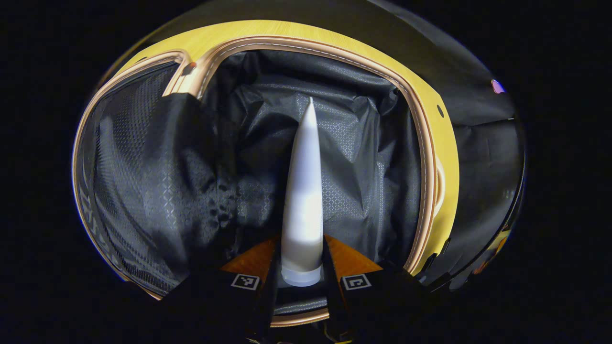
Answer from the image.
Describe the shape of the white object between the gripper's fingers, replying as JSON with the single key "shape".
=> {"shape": "long and tapered, narrowing to a point at the top"}
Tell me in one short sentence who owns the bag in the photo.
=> The photo doesn't show who owns the bag, so I can't tell.
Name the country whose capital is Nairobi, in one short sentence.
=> Nairobi is the capital of Kenya.
If I'm looking through this camera, how far away is the white squeeze tube at (302, 200)? Answer in millimeters.
=> It's about 108 mm away.
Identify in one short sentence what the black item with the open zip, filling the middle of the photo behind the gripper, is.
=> It looks like an open black fabric bag or case with a patterned lining.
